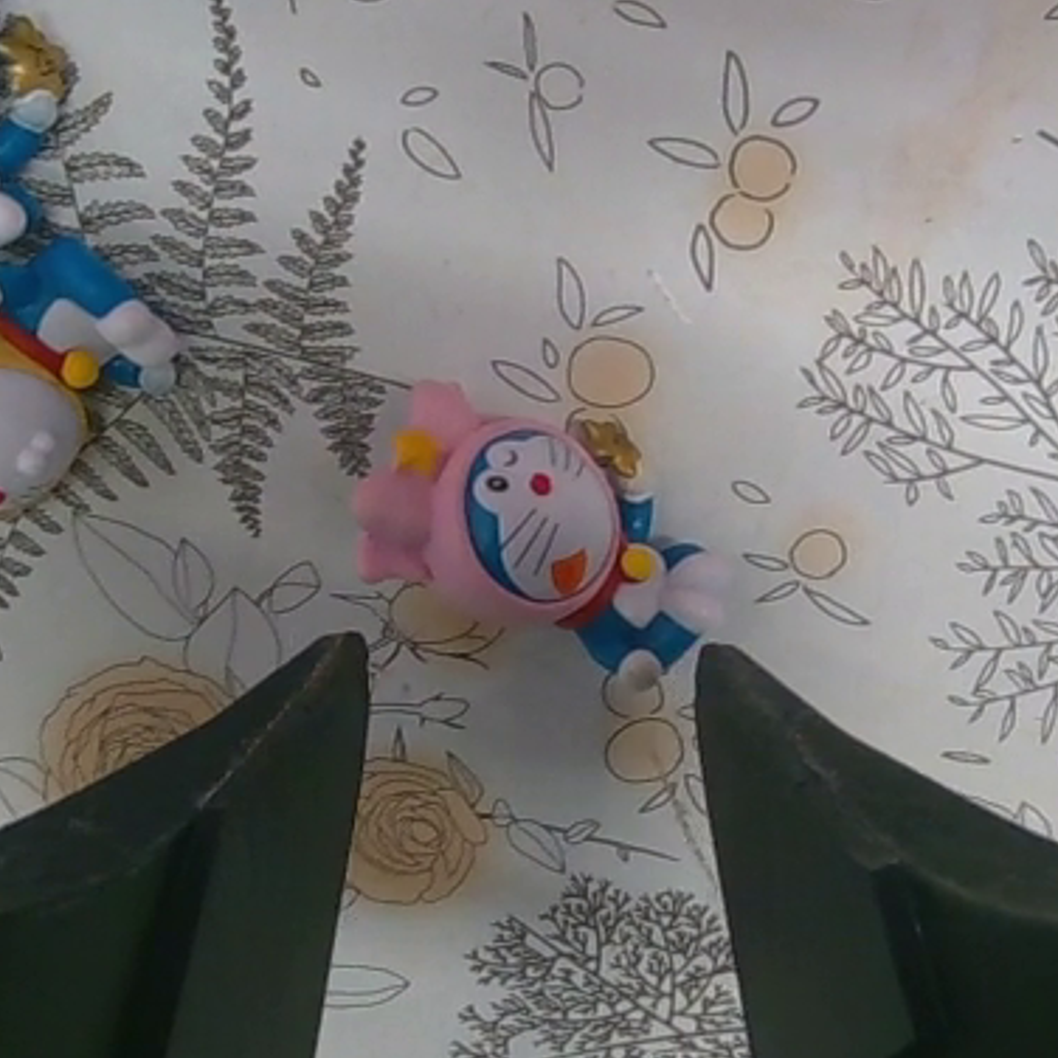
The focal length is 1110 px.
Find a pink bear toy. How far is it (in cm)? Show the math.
Pixel: (519, 519)
Opposite edges: (394, 461), (721, 597)
Size in the image = sqrt((721 - 394)^2 + (597 - 461)^2) = 354 px
Actual size ≈ 5.0 cm
Depth = focal length * actual size / size in the image = 1110 * 5.0 / 354 = 15.7 cm
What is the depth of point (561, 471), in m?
0.145
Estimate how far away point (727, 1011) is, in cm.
18.8
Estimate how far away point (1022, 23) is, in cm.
15.5
